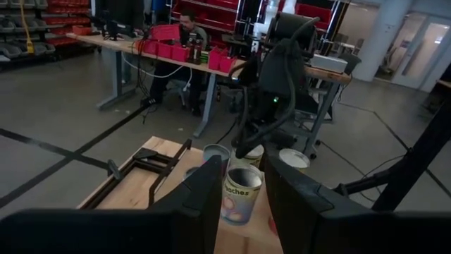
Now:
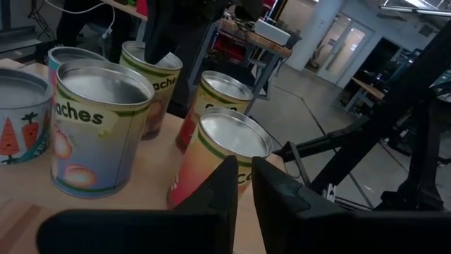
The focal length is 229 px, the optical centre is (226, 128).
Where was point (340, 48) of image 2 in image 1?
[418, 48]
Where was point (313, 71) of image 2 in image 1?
[386, 79]
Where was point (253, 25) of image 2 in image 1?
[309, 59]
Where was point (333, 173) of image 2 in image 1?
[384, 205]
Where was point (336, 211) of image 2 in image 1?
on the gripper
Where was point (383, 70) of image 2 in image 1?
out of view
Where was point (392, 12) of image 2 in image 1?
out of view
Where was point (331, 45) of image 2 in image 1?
[405, 47]
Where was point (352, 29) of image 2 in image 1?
[431, 24]
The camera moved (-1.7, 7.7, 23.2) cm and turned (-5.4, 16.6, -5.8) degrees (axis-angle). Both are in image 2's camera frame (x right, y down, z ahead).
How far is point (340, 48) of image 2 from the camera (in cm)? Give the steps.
Match in image 1: (418, 48)
Lens distortion: small
Corrected for the turn = (418, 48) rotated by (5.4, -16.6, 5.8) degrees = (335, 53)
Disparity in x = 335 − 340 = -5 px, too small to triangulate
Depth ≈ 521.5 cm
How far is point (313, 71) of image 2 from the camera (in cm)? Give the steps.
Match in image 1: (386, 79)
Lens distortion: small
Corrected for the turn = (386, 79) rotated by (5.4, -16.6, 5.8) degrees = (308, 76)
Disparity in x = 308 − 313 = -5 px, too small to triangulate
Depth ≈ 560.9 cm
